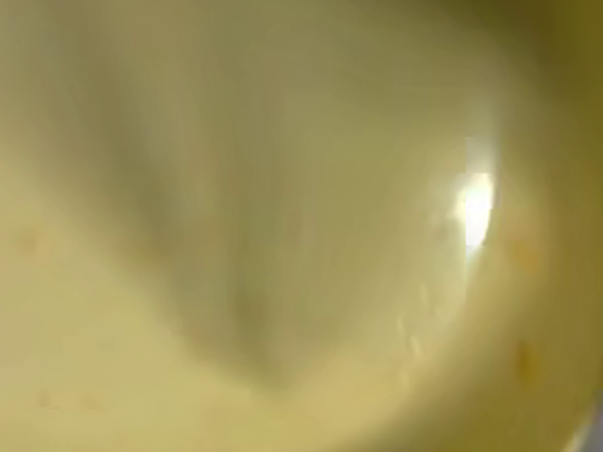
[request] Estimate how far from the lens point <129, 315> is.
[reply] 13.5 cm
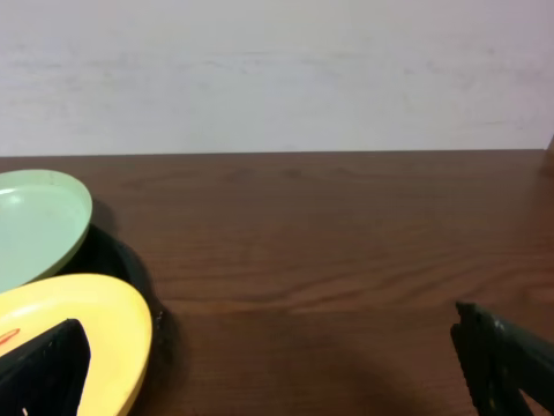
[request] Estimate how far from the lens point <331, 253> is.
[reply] 42.0 cm
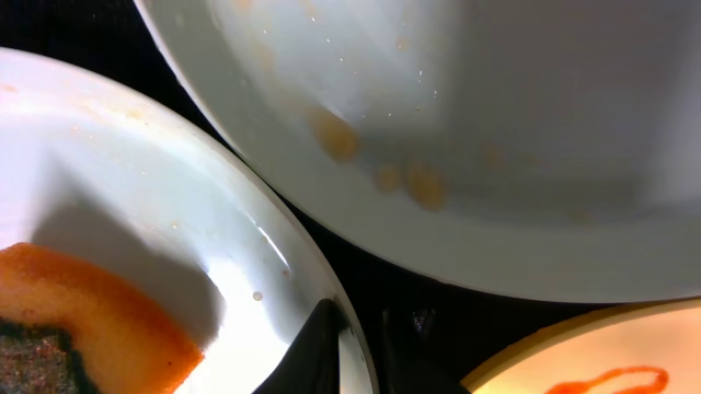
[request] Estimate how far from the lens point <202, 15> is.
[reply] 7.8 cm
